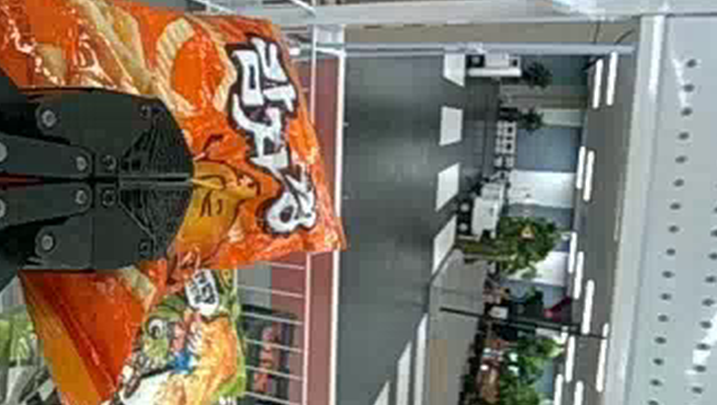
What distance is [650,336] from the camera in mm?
343

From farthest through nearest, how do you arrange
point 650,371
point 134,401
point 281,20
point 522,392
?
point 522,392 → point 281,20 → point 650,371 → point 134,401

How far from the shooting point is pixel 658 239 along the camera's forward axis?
33.1 cm

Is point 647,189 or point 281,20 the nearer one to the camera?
point 647,189

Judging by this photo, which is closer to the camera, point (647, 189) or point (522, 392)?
point (647, 189)

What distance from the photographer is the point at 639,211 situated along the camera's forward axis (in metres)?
0.331

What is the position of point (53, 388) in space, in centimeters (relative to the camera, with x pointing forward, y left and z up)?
(27.3, 17.5, -10.7)

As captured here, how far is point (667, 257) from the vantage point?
0.332 metres

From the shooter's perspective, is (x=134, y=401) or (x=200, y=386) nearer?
(x=134, y=401)

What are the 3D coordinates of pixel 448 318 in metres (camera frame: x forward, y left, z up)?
(6.545, -1.215, -1.571)

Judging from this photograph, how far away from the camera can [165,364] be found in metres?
0.332

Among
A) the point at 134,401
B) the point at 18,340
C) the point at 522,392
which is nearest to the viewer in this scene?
the point at 18,340

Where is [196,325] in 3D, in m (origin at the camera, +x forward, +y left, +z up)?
(0.363, 0.123, -0.093)

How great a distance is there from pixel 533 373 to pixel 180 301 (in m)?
7.577

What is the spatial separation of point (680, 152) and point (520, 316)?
6.439 metres

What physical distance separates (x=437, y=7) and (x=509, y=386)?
7643 millimetres

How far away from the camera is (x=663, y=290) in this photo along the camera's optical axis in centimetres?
33.6

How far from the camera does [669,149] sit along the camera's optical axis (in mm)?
320

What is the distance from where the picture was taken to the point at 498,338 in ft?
23.331

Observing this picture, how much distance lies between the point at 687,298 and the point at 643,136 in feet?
0.382

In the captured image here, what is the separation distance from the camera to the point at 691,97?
1.023 ft

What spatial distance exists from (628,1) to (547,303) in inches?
260.65

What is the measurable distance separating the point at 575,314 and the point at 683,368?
647.7 cm
